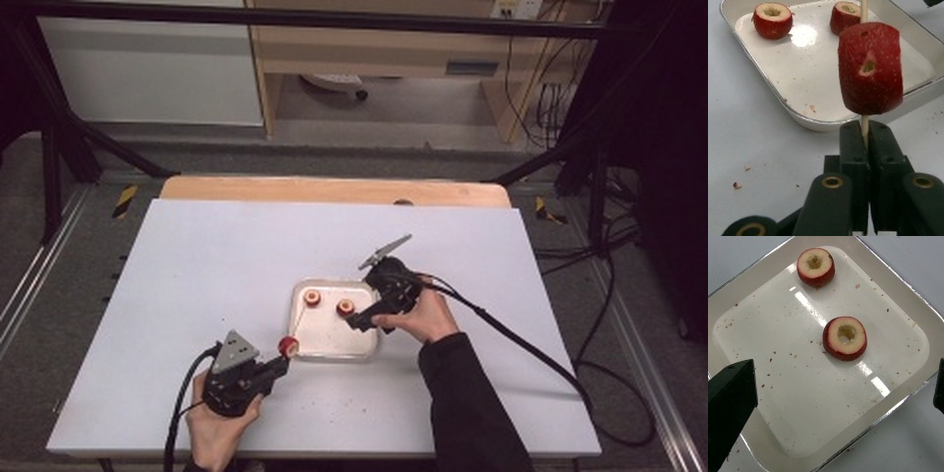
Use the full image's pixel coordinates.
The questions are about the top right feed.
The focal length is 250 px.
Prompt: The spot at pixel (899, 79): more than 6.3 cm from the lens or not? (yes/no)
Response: yes

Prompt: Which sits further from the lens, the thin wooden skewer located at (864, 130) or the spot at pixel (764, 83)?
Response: spot at pixel (764, 83)

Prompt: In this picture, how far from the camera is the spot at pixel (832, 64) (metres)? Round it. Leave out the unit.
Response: 0.20

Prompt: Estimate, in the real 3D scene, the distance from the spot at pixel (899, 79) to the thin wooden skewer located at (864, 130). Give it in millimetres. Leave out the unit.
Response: 23

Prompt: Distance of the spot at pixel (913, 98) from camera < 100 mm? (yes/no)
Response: no

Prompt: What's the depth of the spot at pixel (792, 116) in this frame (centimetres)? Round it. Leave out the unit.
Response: 15

